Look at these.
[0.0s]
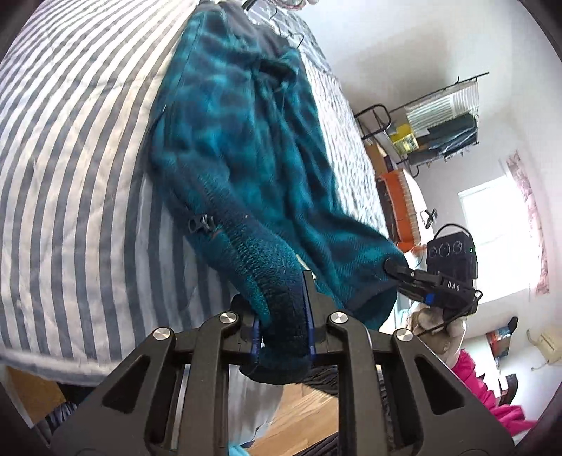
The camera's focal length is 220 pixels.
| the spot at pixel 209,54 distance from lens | 231 millimetres |
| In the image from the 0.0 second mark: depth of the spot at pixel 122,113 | 165 millimetres |
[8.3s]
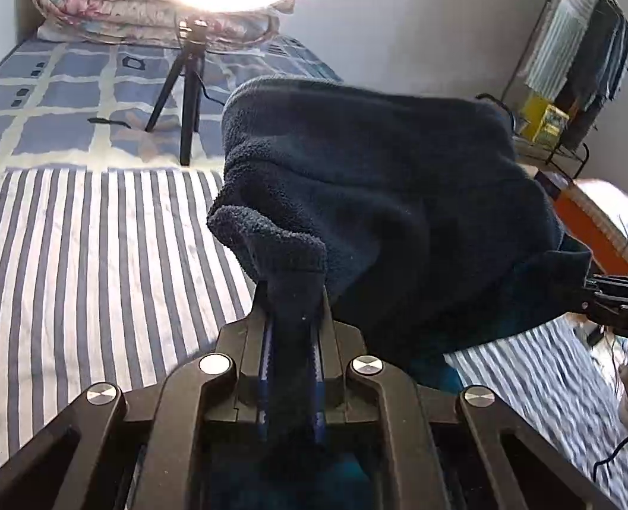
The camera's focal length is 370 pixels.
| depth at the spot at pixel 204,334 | 321 millimetres |
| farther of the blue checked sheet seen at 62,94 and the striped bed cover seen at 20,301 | The blue checked sheet |
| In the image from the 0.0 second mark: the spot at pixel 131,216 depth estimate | 160 millimetres |
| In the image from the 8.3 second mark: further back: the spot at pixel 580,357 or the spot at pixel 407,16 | The spot at pixel 407,16 |
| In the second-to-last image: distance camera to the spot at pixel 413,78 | 1617 millimetres |
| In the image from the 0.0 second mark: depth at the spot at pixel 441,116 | 1739 millimetres |
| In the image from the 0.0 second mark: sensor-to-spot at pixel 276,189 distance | 251 millimetres |
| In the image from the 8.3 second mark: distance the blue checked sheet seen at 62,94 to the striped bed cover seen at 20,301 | 482 millimetres |
